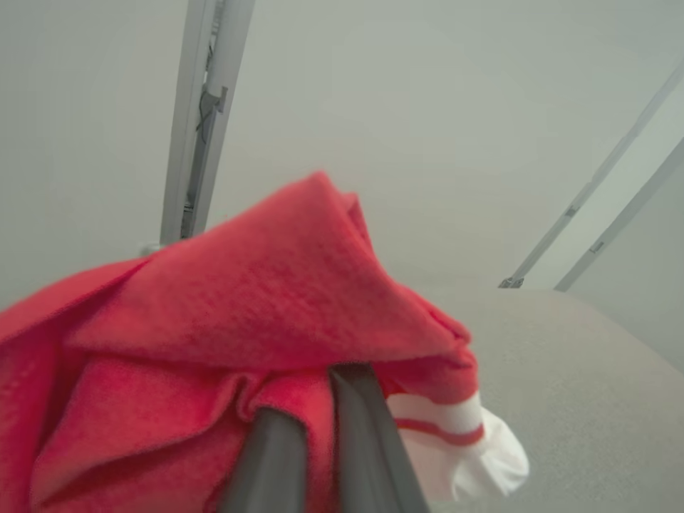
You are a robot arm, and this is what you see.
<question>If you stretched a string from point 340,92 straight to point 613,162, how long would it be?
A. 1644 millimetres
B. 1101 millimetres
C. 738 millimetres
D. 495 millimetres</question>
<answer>C.</answer>
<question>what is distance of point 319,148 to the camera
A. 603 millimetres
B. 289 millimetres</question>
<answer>A.</answer>
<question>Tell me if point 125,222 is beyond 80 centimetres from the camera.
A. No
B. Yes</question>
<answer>A.</answer>
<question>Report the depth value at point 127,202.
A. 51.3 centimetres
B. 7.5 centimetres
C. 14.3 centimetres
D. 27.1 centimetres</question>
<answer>A.</answer>
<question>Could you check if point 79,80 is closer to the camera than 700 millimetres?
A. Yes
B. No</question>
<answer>A.</answer>
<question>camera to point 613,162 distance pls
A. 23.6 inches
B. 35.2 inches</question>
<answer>B.</answer>
